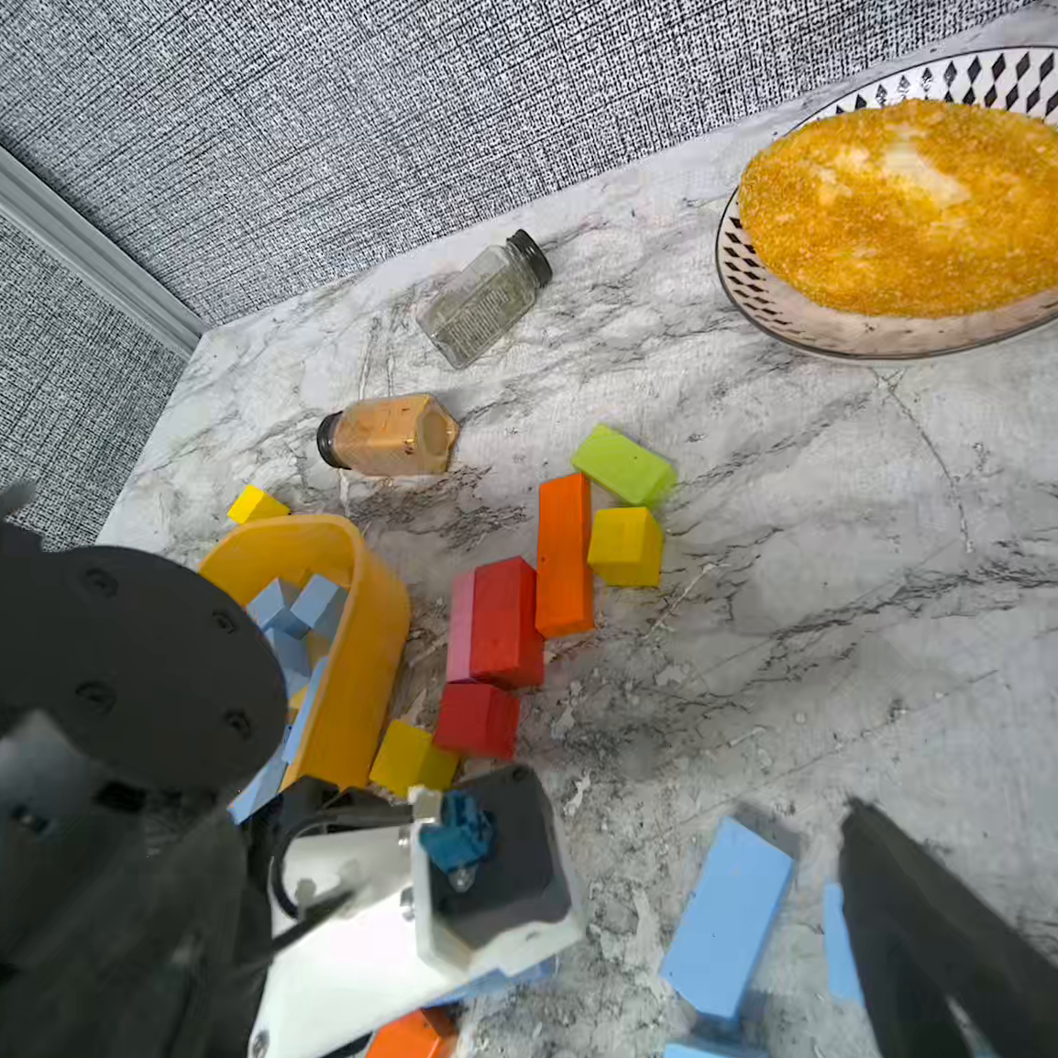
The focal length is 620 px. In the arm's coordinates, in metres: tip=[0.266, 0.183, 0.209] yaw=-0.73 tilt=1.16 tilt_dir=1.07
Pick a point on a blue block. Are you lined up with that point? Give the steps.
Blue block: pixel (743, 879)
Where the gripper would land if lowered straight down: (787, 934)
Error right in the picture ~ -0.010 m
Error up in the picture ~ 0.017 m
Picture right, in the arm's axes = (cos(yaw), sin(yaw)) = (cos(-0.73), sin(-0.73)) = (0.745, -0.667)
Picture up, in the arm's axes = (-sin(yaw), cos(yaw)) = (0.667, 0.745)
Move = error right * picture right + error up * picture up = -0.010 * (0.745, -0.667) + 0.017 * (0.667, 0.745) = (0.004, 0.019) m
Target = tip + move = (0.266, 0.183) + (0.004, 0.019) = (0.270, 0.202) m
Length of the move = sqrt(0.004**2 + 0.019**2) = 0.019 m
Lined up (within 0.02 m)? 0.019 < 0.02, so yes
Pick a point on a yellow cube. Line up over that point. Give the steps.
Yellow cube: pixel (628, 532)
Where the gripper would land if lowered straight down: (787, 934)
Error right in the picture ~ -0.037 m
Error up in the picture ~ 0.163 m
Picture right, in the arm's axes = (cos(yaw), sin(yaw)) = (cos(-0.73), sin(-0.73)) = (0.745, -0.667)
Picture up, in the arm's axes = (-sin(yaw), cos(yaw)) = (0.667, 0.745)
Move = error right * picture right + error up * picture up = -0.037 * (0.745, -0.667) + 0.163 * (0.667, 0.745) = (0.081, 0.146) m
Target = tip + move = (0.266, 0.183) + (0.081, 0.146) = (0.347, 0.329) m
Length of the move = sqrt(0.081**2 + 0.146**2) = 0.167 m
Lined up already (within 0.02 m)? 0.167 >= 0.02, so no
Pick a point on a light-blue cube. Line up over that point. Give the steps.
Light-blue cube: pixel (322, 597)
Where the gripper would land if lowered straight down: (787, 934)
Error right in the picture ~ -0.248 m
Error up in the picture ~ 0.177 m
Picture right, in the arm's axes = (cos(yaw), sin(yaw)) = (cos(-0.73), sin(-0.73)) = (0.745, -0.667)
Picture up, in the arm's axes = (-sin(yaw), cos(yaw)) = (0.667, 0.745)
Move = error right * picture right + error up * picture up = -0.248 * (0.745, -0.667) + 0.177 * (0.667, 0.745) = (-0.067, 0.297) m
Target = tip + move = (0.266, 0.183) + (-0.067, 0.297) = (0.199, 0.480) m
Length of the move = sqrt((-0.067)**2 + 0.297**2) = 0.304 m
Lined up already (within 0.02 m)? 0.304 >= 0.02, so no
